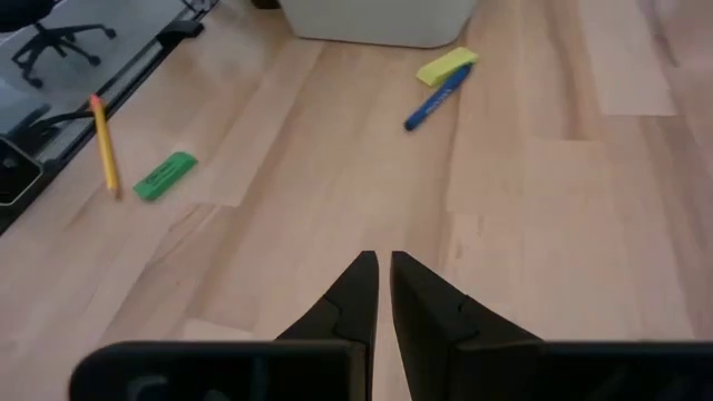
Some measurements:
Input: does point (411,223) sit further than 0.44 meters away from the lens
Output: No.
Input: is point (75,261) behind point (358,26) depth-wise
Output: No.
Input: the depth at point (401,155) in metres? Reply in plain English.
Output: Around 0.252 meters.
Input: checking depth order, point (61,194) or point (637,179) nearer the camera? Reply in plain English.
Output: Closer: point (637,179)
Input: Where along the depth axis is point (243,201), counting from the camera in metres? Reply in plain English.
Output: Point (243,201) sits about 0.255 meters away.
